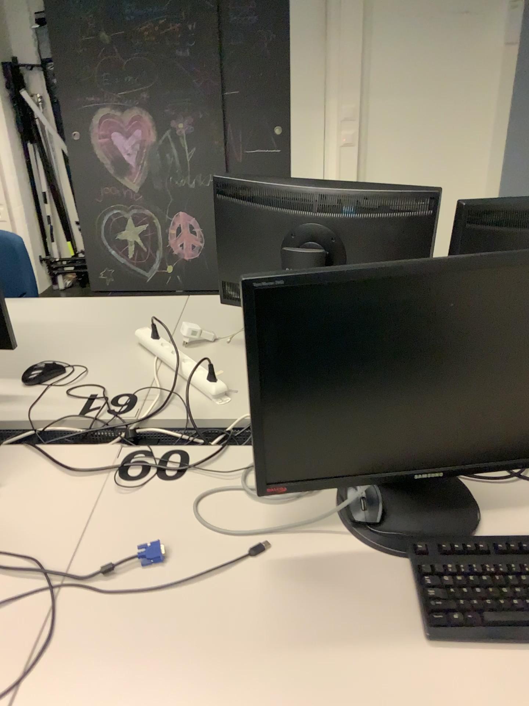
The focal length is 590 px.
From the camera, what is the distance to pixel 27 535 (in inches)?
40.4

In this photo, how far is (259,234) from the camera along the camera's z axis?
1.47 metres

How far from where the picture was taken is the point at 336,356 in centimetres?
86

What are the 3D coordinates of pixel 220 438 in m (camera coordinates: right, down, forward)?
(-0.10, 0.21, 1.30)

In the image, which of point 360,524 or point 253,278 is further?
point 360,524

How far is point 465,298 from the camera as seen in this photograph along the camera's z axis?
837 millimetres

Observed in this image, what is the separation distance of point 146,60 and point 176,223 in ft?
3.26

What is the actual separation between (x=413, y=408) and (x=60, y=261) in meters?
3.85

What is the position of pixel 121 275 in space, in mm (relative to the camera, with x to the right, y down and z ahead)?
(-1014, -495, 4176)

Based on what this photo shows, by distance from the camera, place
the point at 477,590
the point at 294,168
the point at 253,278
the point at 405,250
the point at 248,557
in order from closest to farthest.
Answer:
the point at 253,278, the point at 477,590, the point at 248,557, the point at 405,250, the point at 294,168

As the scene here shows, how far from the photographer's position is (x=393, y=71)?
350 centimetres

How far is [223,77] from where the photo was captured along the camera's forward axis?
3584 mm

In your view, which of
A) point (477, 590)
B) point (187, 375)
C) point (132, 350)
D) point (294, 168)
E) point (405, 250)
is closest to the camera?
point (477, 590)

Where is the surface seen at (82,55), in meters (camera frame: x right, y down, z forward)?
(-1.10, -1.77, 3.57)

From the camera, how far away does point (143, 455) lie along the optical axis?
1.23 meters

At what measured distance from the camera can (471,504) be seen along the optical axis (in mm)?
1045

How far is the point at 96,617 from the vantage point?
2.84 ft

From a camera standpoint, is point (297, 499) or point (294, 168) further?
point (294, 168)

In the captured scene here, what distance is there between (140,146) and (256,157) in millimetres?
746

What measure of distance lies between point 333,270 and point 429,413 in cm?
29

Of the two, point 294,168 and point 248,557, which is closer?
point 248,557

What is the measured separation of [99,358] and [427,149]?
9.17 ft

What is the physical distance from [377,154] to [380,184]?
2529mm
